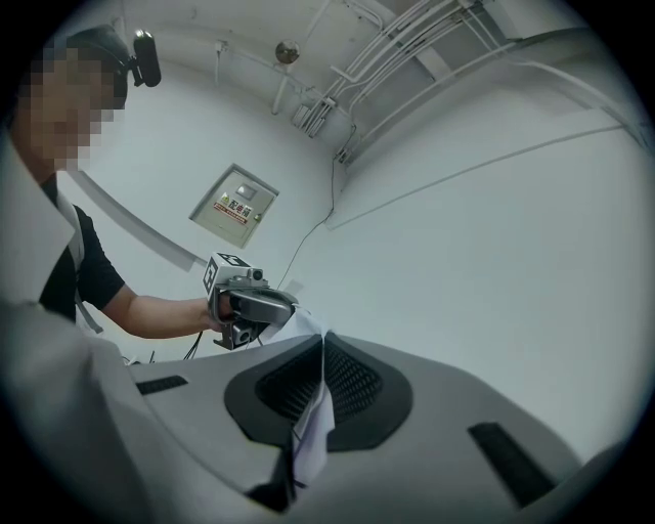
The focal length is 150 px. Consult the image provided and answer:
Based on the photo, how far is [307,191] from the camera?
4.323 feet

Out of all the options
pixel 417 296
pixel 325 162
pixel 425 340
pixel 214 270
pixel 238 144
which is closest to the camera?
pixel 214 270

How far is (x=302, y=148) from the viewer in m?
1.344

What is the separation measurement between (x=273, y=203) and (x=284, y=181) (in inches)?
9.16

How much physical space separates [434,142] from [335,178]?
1.017 m

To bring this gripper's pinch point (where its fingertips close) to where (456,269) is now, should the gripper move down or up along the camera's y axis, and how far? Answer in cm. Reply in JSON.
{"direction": "up", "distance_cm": 3.1}

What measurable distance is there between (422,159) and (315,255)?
0.908m

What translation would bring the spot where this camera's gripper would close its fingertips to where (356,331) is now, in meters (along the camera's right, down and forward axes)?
(0.110, 0.195, 0.409)

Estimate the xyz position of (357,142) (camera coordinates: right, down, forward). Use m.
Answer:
(0.302, -1.191, 1.319)

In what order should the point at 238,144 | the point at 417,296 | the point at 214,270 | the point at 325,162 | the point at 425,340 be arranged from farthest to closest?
the point at 325,162 → the point at 238,144 → the point at 417,296 → the point at 425,340 → the point at 214,270

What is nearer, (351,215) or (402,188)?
(402,188)

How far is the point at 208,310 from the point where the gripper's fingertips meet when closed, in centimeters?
22.7

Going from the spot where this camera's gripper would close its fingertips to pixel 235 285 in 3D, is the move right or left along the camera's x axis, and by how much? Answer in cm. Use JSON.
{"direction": "left", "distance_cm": 13.6}

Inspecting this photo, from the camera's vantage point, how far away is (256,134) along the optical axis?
3.703ft

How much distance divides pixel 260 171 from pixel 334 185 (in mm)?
707

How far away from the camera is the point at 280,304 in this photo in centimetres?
17.4

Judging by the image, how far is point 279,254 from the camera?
45.33 inches

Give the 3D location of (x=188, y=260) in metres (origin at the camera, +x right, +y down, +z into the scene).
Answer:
(-1.073, -0.005, 0.961)

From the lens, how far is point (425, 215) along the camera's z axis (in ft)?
1.655

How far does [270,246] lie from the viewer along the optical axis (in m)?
1.129

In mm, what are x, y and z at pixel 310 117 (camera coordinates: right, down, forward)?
(-171, -1445, 1216)

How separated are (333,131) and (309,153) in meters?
0.342

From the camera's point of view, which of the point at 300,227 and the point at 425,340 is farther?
the point at 300,227

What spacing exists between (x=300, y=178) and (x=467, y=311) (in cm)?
146.2

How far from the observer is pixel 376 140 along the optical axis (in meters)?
1.190

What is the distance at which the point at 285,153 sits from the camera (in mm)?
1255
